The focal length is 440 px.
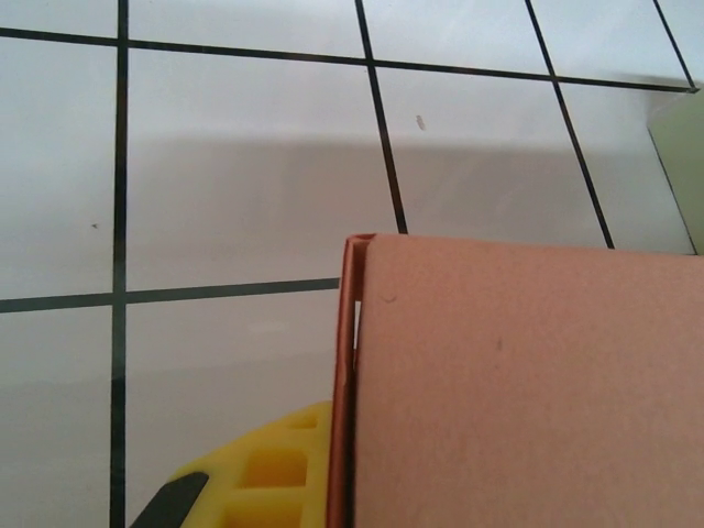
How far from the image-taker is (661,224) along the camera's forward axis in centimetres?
20.7

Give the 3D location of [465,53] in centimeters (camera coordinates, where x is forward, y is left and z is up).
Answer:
(21.0, -5.6, 10.4)

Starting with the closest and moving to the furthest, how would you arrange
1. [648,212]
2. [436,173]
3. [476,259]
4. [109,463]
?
1. [476,259]
2. [109,463]
3. [436,173]
4. [648,212]

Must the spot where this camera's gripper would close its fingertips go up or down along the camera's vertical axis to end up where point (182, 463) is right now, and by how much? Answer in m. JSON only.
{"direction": "down", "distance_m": 0.023}

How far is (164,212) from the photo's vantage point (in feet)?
0.48

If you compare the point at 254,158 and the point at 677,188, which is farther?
the point at 677,188

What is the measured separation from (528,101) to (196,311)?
0.18 m

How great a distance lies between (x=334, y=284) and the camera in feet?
0.51

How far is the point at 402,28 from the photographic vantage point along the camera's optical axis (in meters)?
0.20

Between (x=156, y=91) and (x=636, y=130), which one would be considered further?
(x=636, y=130)

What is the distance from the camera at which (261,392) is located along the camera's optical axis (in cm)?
13.7

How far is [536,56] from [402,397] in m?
0.23

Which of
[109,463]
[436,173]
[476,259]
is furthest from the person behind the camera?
[436,173]

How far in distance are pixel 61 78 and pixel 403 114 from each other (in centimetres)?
13.0

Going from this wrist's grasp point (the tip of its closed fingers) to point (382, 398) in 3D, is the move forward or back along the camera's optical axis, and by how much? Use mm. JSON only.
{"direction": "back", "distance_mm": 49}

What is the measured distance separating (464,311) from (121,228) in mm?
129

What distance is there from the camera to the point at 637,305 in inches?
1.94

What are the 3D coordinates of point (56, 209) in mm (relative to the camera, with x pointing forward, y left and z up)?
(138, 94, 18)

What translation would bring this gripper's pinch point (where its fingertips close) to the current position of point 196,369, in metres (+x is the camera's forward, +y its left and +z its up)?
(0.040, 0.049, 0.002)

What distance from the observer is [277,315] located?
0.15 m

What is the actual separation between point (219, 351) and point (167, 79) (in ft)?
0.34

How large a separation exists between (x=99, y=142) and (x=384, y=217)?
0.10m

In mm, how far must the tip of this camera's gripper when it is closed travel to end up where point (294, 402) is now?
50

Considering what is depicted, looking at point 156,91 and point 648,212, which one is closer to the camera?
point 156,91

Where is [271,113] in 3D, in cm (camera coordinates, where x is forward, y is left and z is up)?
(17.0, 3.1, 6.0)

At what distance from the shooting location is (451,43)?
0.21m

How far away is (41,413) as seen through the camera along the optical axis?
4.73 inches
